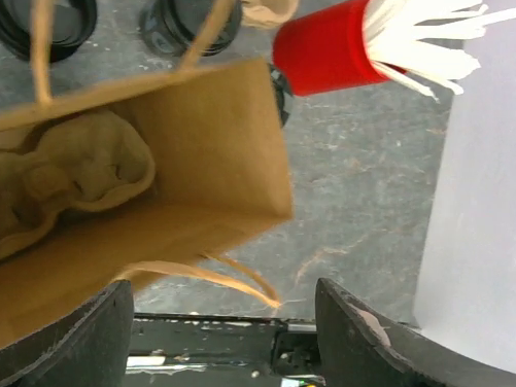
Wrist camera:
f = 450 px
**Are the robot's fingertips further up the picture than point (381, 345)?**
Yes.

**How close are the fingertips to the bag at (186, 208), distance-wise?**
It measures 29.6 cm.

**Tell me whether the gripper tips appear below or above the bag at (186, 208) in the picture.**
In the picture, the gripper tips are below the bag at (186, 208).

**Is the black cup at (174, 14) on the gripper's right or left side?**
I'm going with left.

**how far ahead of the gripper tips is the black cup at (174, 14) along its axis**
Looks like 34.8 cm.

